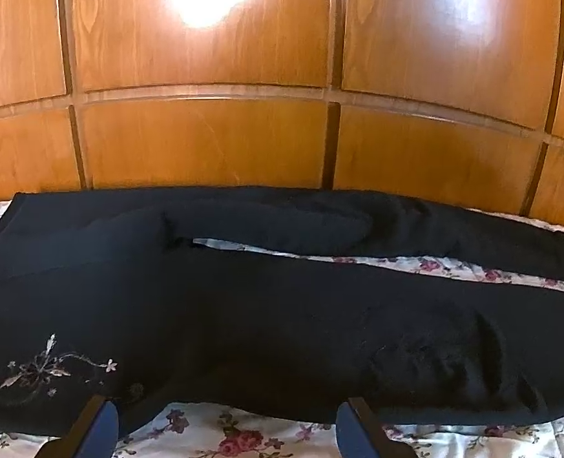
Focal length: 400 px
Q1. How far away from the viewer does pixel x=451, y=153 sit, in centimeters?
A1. 59.9 centimeters

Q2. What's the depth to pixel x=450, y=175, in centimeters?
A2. 61.5 centimeters

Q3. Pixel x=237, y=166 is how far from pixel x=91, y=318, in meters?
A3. 0.351 meters

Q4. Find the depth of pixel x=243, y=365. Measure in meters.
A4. 0.284 meters

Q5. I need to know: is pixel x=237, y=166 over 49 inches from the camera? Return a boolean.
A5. false

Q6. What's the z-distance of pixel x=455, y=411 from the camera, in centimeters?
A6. 24.8 centimeters

